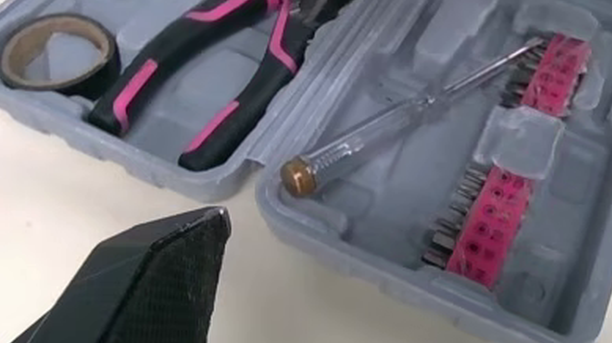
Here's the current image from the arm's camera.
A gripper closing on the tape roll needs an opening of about 4 centimetres.
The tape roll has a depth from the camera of 24 centimetres.
